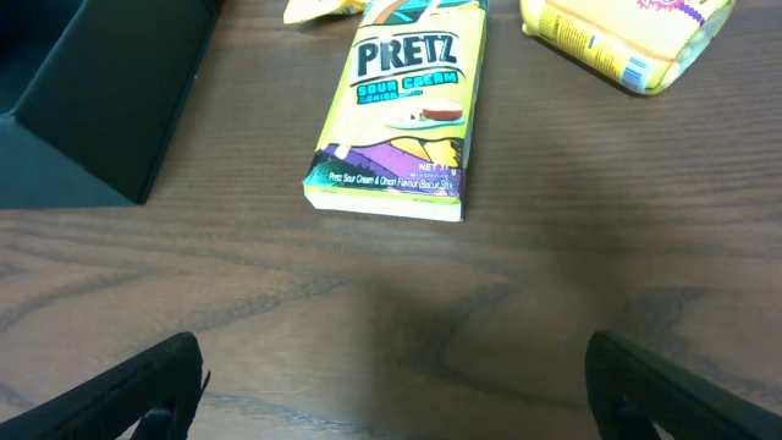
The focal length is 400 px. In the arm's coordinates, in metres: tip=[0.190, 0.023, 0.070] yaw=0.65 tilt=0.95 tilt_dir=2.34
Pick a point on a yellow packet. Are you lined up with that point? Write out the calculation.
Yellow packet: at (639, 38)
Where the gripper would land if it went straight down: (416, 396)
Error right in the image ~ 0.118 m
Error up in the image ~ 0.158 m
Image right, in the arm's axes = (cos(yaw), sin(yaw)) = (cos(0.65), sin(0.65)) = (0.796, 0.605)
Image up, in the arm's axes = (-sin(yaw), cos(yaw)) = (-0.605, 0.796)
Move = error right * image right + error up * image up = 0.118 * (0.796, 0.605) + 0.158 * (-0.605, 0.796) = (-0.002, 0.197) m
New position = tip + move = (0.190, 0.023) + (-0.002, 0.197) = (0.188, 0.220) m
Distance to move = sqrt((-0.002)**2 + 0.197**2) = 0.197 m
Lined up (within 0.02 m)? 0.197 >= 0.02, so no
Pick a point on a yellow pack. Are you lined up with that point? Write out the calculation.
Yellow pack: at (392, 152)
Where the gripper would land if it went straight down: (416, 396)
Error right in the image ~ -0.006 m
Error up in the image ~ 0.104 m
Image right, in the arm's axes = (cos(yaw), sin(yaw)) = (cos(0.65), sin(0.65)) = (0.796, 0.605)
Image up, in the arm's axes = (-sin(yaw), cos(yaw)) = (-0.605, 0.796)
Move = error right * image right + error up * image up = -0.006 * (0.796, 0.605) + 0.104 * (-0.605, 0.796) = (-0.068, 0.079) m
New position = tip + move = (0.190, 0.023) + (-0.068, 0.079) = (0.122, 0.102) m
Distance to move = sqrt((-0.068)**2 + 0.079**2) = 0.104 m
Lined up (within 0.02 m)? 0.104 >= 0.02, so no
